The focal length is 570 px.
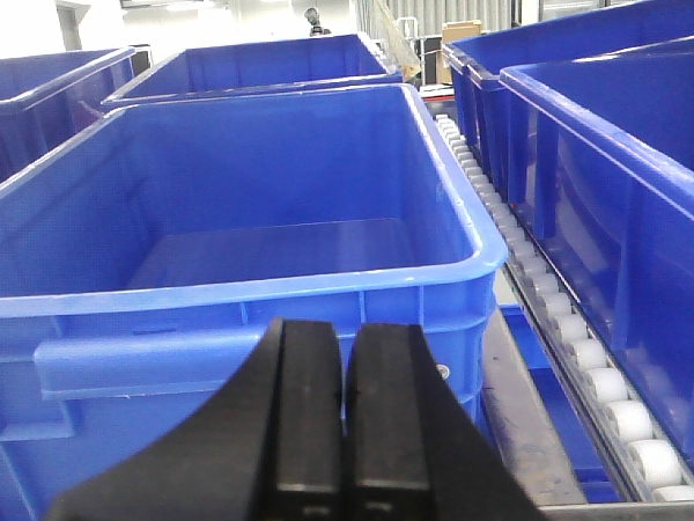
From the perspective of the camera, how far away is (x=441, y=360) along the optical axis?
0.271 metres

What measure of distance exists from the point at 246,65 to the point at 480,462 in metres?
1.104

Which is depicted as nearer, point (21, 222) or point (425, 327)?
point (425, 327)

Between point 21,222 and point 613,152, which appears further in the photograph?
point 21,222

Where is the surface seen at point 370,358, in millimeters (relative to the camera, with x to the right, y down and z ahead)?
(4, 18, 105)

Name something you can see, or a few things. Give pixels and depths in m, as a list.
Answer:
- empty blue crate [240, 261]: 0.616 m

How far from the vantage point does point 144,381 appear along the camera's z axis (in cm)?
25.9

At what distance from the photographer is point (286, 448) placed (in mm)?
82

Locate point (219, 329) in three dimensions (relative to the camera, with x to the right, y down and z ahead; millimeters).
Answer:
(-57, 31, 254)

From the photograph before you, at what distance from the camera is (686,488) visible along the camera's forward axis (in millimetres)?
345

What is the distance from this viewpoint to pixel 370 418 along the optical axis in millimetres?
87

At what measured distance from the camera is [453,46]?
92.2 centimetres

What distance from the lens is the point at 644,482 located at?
1.173 feet

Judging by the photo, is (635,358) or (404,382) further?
(635,358)

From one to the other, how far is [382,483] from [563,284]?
519mm

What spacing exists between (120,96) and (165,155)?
4.10 inches

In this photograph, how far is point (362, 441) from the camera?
8.2 centimetres

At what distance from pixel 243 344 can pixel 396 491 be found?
7.27 inches
